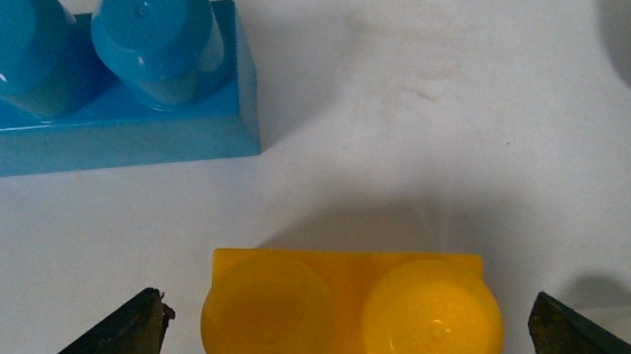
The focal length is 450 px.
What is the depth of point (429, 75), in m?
0.15
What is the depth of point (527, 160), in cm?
14.8
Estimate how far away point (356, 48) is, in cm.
15.6
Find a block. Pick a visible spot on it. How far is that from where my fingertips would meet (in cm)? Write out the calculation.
Where the fingertips would meet: pixel (345, 304), depth ≈ 10.2 cm
Block: pixel (406, 323), depth ≈ 8.4 cm
Forward = object depth - fingertip depth = 8.4 - 10.2 = -1.8 cm
Right of the fingertips ≈ 1.0 cm
Down from the fingertips ≈ 0.0 cm
Straight-line distance = √(forward² + right² + down²) = √((-1.8)² + 1.0² + 0.0²) = 2.1 cm
